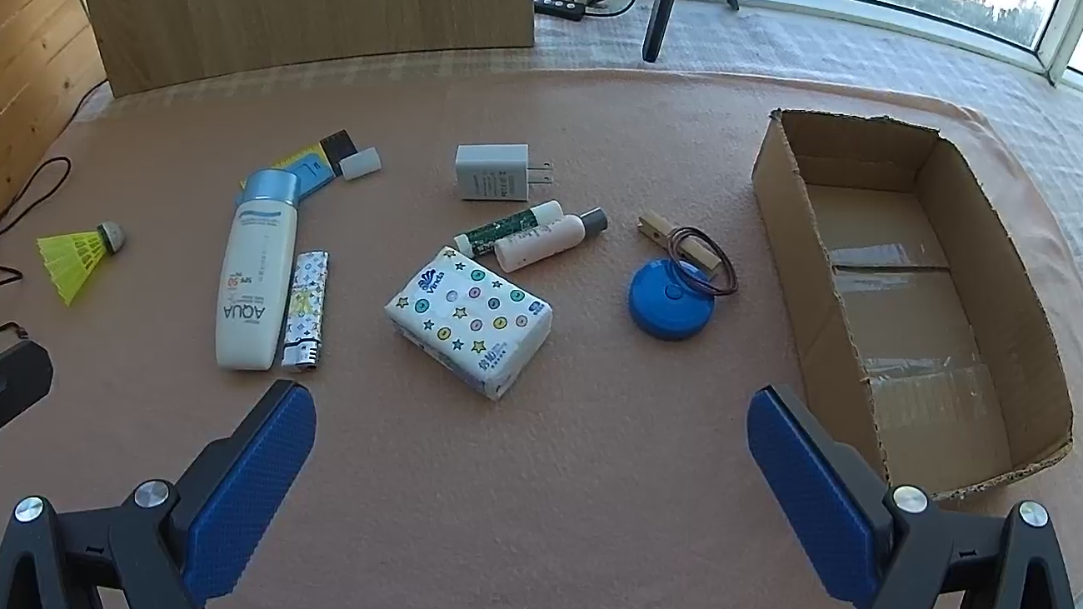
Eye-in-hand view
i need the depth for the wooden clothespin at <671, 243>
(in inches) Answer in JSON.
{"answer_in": 11.8}
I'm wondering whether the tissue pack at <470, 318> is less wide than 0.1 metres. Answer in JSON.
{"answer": true}
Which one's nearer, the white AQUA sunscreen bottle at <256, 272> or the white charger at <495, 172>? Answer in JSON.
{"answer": "white AQUA sunscreen bottle"}
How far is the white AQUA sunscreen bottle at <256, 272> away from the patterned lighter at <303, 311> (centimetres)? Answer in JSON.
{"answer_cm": 4.0}
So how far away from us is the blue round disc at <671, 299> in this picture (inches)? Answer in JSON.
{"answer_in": 11.1}
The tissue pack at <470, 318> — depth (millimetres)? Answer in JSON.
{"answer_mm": 261}
